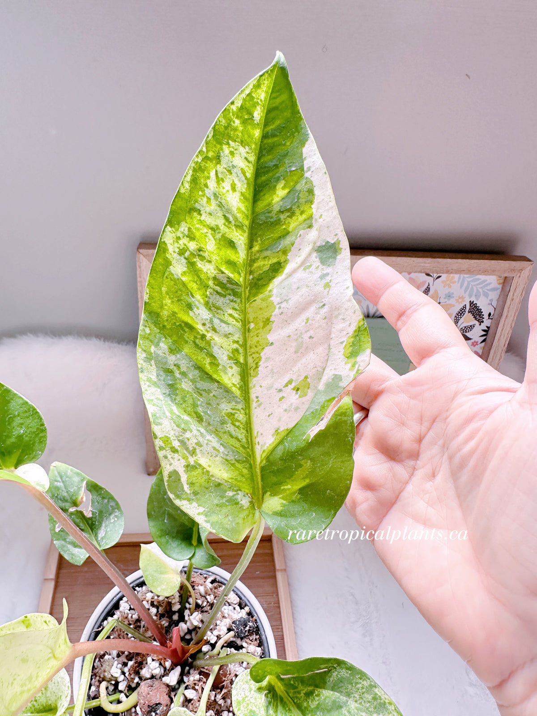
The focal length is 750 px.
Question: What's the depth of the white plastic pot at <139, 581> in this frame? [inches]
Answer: 17.0

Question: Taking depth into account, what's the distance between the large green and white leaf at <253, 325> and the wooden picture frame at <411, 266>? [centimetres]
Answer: 27.2

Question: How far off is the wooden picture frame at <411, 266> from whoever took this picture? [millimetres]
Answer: 532

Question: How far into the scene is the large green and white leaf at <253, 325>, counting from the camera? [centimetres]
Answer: 28.7

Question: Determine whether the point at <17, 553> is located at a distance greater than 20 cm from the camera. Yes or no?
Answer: Yes

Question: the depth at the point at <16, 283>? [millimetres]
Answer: 561

